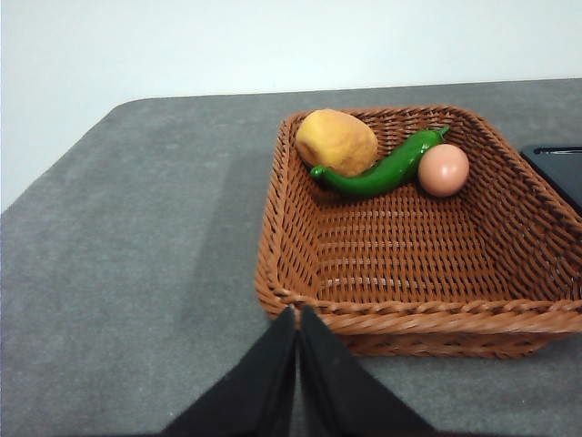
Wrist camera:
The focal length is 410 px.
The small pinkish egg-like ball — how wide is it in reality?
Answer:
A gripper closing on the small pinkish egg-like ball needs an opening of about 4.7 centimeters.
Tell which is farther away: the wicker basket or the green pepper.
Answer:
Looking at the wicker basket and the green pepper, the one further back is the green pepper.
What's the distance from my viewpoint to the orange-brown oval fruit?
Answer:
The orange-brown oval fruit has a depth from the camera of 34.8 centimeters.
